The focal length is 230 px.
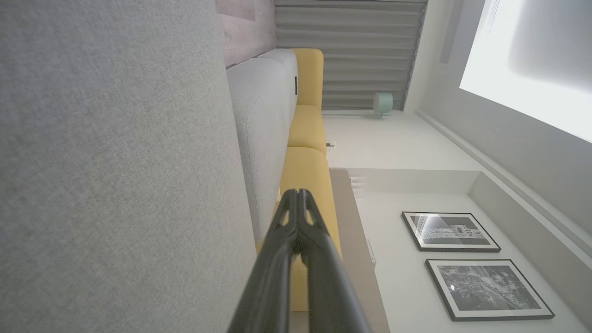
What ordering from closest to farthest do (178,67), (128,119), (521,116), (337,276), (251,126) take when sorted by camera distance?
1. (337,276)
2. (128,119)
3. (178,67)
4. (251,126)
5. (521,116)

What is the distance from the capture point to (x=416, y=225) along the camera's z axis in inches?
72.05

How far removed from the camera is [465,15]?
2.694 metres

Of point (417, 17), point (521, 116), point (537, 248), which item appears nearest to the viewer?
point (537, 248)

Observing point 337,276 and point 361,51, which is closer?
point 337,276

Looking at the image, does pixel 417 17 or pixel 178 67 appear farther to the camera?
pixel 417 17

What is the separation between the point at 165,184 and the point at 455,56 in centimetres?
378.2

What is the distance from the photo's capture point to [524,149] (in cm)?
187.3

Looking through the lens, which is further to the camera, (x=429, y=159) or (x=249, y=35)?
(x=429, y=159)

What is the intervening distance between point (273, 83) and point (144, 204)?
3.157ft

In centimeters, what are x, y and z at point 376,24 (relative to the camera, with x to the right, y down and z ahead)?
(114.3, -216.9, 316.4)

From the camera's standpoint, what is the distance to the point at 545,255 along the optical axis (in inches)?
55.30

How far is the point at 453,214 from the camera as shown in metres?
1.933

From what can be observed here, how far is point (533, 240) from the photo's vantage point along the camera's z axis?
149.4 centimetres

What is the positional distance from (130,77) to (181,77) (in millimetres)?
70

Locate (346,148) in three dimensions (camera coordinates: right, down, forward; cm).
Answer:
(56.2, -31.5, 254.1)

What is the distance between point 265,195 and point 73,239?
0.707m

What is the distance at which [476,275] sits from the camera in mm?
1413

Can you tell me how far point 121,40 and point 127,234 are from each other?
5.16 inches

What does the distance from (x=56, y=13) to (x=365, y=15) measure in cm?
387.6

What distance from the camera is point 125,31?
0.147 meters

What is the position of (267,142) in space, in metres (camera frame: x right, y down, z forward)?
(-0.099, -0.119, 0.780)

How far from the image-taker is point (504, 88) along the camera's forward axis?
200.3cm
